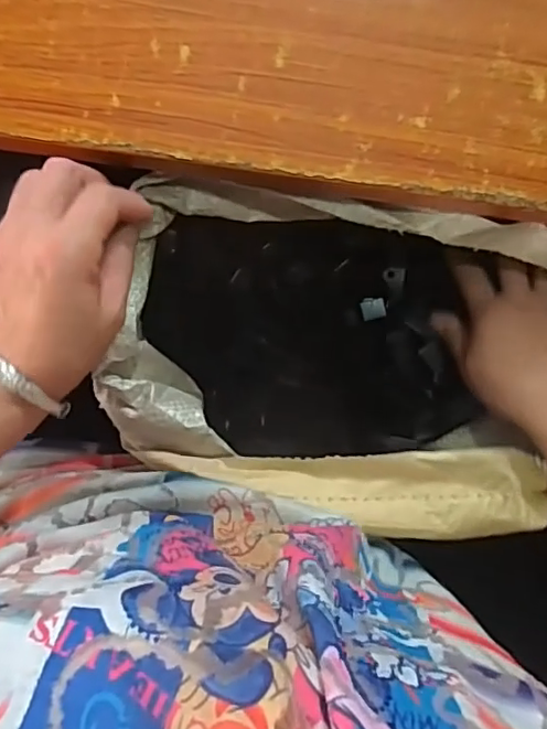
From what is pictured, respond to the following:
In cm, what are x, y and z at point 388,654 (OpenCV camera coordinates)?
(4.5, 11.5, 26.5)

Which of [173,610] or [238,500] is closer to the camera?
[173,610]

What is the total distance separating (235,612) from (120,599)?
4.4 cm

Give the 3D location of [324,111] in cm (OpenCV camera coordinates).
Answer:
(3.0, -15.1, 35.5)

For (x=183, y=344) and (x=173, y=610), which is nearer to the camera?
(x=173, y=610)

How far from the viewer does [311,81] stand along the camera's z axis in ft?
1.16

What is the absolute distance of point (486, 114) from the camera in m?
0.37

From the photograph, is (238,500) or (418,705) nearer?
(418,705)

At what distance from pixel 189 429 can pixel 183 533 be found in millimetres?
93

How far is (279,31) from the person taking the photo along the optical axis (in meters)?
0.35

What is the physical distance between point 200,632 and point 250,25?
319mm

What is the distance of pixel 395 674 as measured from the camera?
0.25 meters

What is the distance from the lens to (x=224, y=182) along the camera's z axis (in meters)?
0.40

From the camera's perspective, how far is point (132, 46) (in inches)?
13.30

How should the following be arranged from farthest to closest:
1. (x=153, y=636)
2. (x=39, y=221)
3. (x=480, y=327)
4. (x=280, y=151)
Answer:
(x=480, y=327) → (x=280, y=151) → (x=39, y=221) → (x=153, y=636)

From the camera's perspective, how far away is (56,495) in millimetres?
387

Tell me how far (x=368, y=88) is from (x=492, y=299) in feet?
0.63

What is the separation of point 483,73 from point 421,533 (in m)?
0.28

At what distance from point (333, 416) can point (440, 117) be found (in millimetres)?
246

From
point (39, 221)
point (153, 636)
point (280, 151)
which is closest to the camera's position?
point (153, 636)

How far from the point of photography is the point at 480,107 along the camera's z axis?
366mm

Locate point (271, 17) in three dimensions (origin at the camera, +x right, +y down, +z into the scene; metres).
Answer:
(-0.001, -0.208, 0.349)

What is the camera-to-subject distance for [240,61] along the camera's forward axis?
1.140 ft
